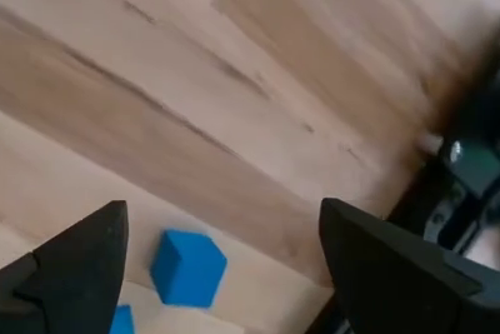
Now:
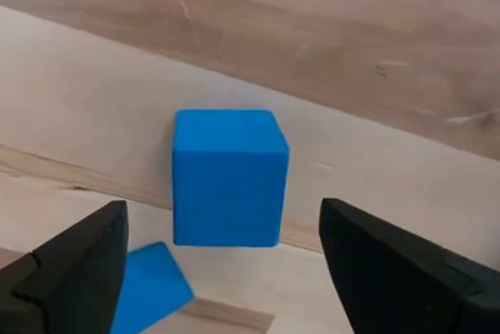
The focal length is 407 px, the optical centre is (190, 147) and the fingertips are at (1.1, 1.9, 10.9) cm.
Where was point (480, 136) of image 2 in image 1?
[290, 259]
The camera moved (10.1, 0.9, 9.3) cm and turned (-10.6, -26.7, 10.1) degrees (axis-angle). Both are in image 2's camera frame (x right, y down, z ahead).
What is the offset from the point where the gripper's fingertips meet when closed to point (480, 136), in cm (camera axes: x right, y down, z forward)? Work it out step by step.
In image 1: (290, 259)
Lens distortion: small
Without the rotation = (290, 259) rotated by (10.6, 26.7, -10.1) degrees = (547, 157)
Disparity in x = 547 - 480 = 67 px
Pixels from centre = 547 - 190 = 357 px
Depth = (focal length · move right - pixels from centre · move ahead) / disparity = (407 · 10.1 - 357 · 9.3) / 67 = (4110.7 - 3320.1) / 67 = 790.6 / 67 = 11.8 cm
Right of the camera = (x - centre x) · depth / focal length = (480 - 190) · 11.8 / 407 = 8.4 cm
Down from the camera = (y - centre y) · depth / focal length = (136 - 147) · 11.8 / 407 = -0.3 cm
Offset = (right, down, depth) - fingertips = (8.4, -0.3, 11.8) - (1.1, 1.9, 10.9) = (7.3, -2.2, 0.9) cm
Between the fingers? no
